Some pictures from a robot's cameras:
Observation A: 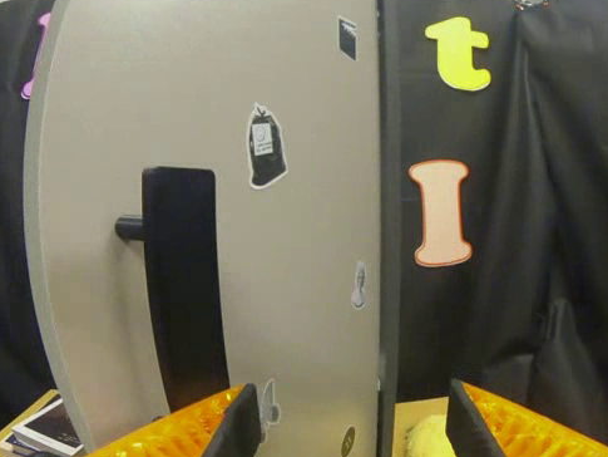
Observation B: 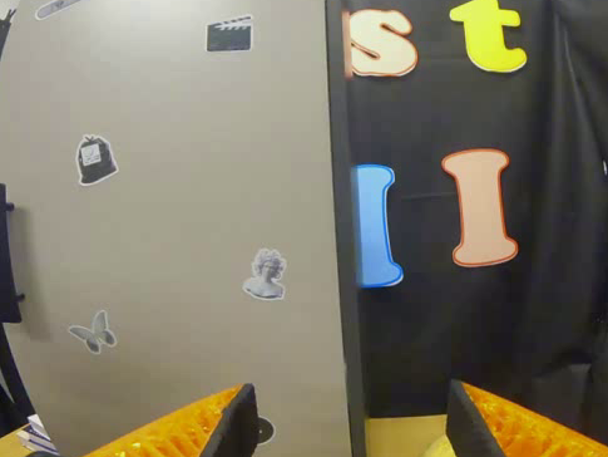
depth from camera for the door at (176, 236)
36.4 cm.
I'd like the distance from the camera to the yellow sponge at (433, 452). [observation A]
53.2 cm.
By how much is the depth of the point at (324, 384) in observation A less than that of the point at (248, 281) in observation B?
6.4 cm.
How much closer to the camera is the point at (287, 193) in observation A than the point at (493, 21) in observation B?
59.5 cm.
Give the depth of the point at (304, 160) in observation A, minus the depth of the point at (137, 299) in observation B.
-10.0 cm.
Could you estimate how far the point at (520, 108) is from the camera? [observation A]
97.6 cm.
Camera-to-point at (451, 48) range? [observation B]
86.4 cm.
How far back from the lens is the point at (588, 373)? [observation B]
72.6 cm.
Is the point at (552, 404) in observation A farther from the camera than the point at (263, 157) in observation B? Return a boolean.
True
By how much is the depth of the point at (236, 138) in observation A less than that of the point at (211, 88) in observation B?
14.7 cm.
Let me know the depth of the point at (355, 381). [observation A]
36.1 cm.
